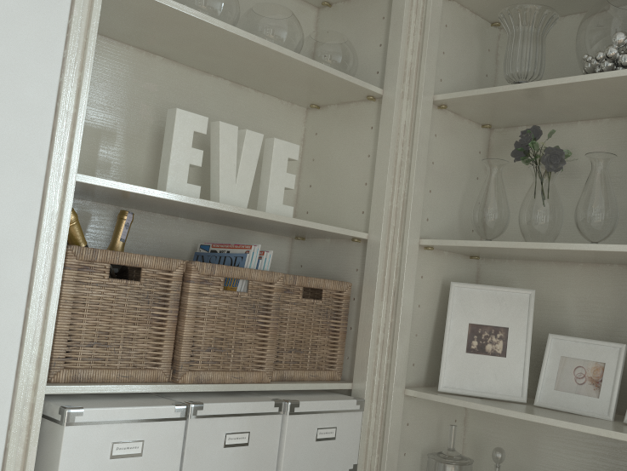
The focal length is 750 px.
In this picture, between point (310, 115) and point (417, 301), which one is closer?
point (417, 301)

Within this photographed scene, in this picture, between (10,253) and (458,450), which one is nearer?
(10,253)

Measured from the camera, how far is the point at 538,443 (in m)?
2.09

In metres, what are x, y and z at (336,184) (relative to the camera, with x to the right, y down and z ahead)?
(0.07, -0.15, 2.22)

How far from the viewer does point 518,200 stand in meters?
2.24

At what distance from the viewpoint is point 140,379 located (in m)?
1.62

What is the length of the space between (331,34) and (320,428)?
1.05 meters

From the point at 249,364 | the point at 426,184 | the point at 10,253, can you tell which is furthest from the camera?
the point at 426,184

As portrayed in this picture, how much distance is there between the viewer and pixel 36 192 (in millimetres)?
1386

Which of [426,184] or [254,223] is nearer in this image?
[254,223]

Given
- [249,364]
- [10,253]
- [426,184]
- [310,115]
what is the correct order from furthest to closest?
1. [310,115]
2. [426,184]
3. [249,364]
4. [10,253]

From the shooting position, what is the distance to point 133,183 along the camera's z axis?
1.95 metres

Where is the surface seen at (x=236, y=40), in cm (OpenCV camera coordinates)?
(-18, -46, 179)

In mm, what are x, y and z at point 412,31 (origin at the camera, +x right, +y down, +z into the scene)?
(279, -575, 2113)

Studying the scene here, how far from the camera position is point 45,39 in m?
1.39

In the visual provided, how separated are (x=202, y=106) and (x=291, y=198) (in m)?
0.41

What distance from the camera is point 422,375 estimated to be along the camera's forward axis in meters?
2.12

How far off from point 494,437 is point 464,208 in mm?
679

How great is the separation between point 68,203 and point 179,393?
1.79 feet

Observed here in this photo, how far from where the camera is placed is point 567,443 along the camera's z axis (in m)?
2.03

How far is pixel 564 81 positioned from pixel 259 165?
895mm

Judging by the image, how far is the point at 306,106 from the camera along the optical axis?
7.64 ft

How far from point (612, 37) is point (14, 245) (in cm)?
138
